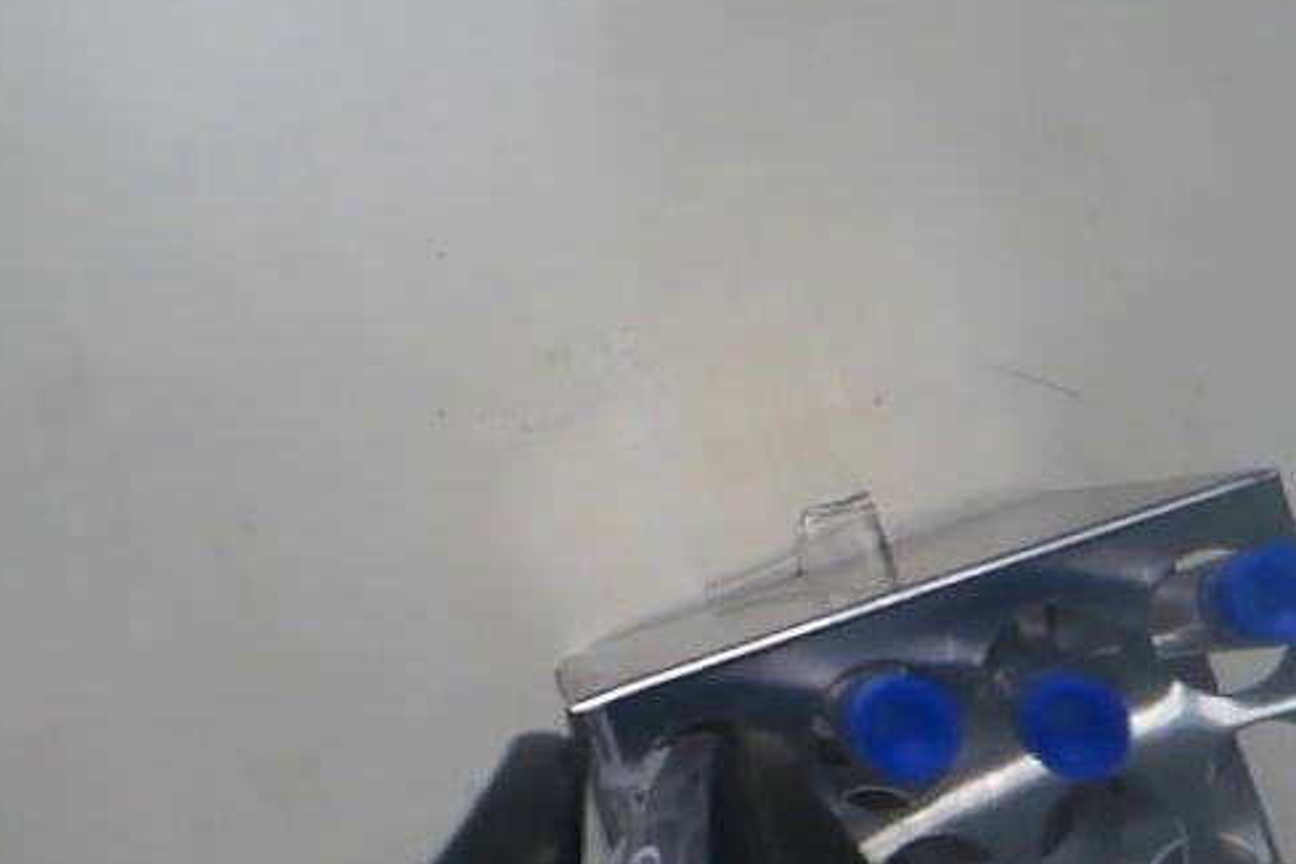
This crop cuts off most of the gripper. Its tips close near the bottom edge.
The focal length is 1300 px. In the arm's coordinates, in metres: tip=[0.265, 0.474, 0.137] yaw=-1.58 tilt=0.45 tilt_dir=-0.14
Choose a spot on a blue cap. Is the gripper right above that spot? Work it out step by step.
Blue cap: at (905, 722)
Where the gripper would land: (617, 751)
Offset right in the picture ≈ 0.031 m
Offset up in the picture ≈ 0.007 m
Picture right, in the arm's axes = (cos(yaw), sin(yaw)) = (cos(-1.58), sin(-1.58)) = (-0.009, -1.000)
Picture up, in the arm's axes = (-sin(yaw), cos(yaw)) = (1.000, -0.009)
Move = offset right × picture right + offset up × picture up = 0.031 × (-0.009, -1.000) + 0.007 × (1.000, -0.009) = (0.007, -0.031) m
Goal = tip + move = (0.265, 0.474) + (0.007, -0.031) = (0.272, 0.443) m
Length of the move = √(0.007² + (-0.031)²) = 0.032 m
Lined up (within 0.02 m)? 0.032 ≥ 0.02, so no
